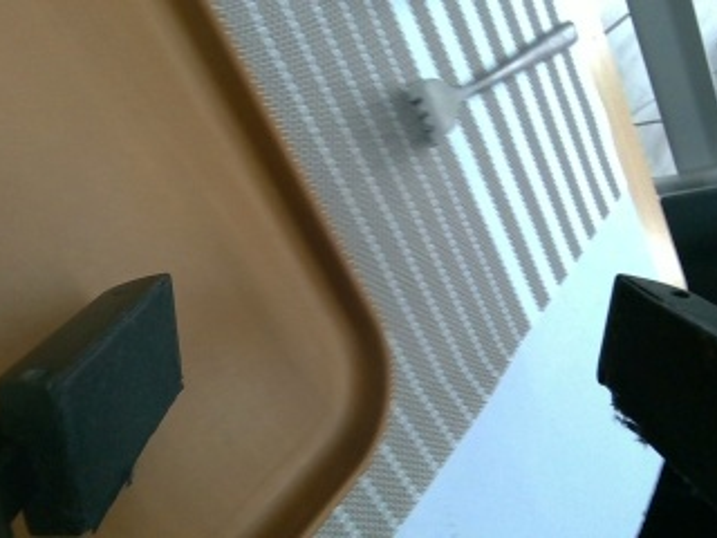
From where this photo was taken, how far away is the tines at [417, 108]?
approx. 18.8 cm
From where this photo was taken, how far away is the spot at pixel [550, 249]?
approx. 25.0 cm
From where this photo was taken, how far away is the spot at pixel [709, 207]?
approx. 213.8 cm
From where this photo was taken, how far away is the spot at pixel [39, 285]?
approx. 10.1 cm
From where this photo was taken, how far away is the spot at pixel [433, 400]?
approx. 18.6 cm
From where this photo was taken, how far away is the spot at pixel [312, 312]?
approx. 14.6 cm
